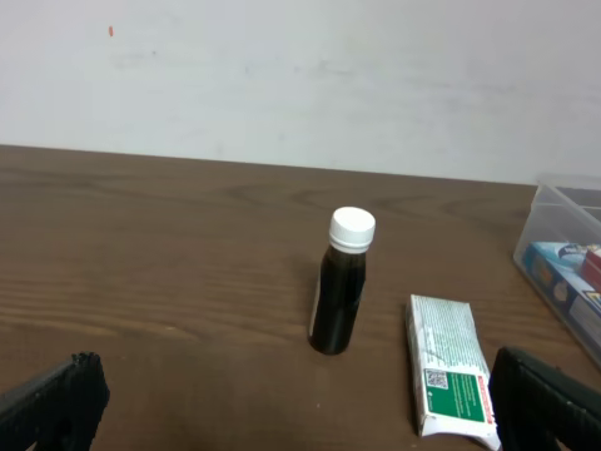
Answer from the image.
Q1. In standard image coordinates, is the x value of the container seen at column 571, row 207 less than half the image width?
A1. No

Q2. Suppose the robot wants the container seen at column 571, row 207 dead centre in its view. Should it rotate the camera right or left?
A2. Right

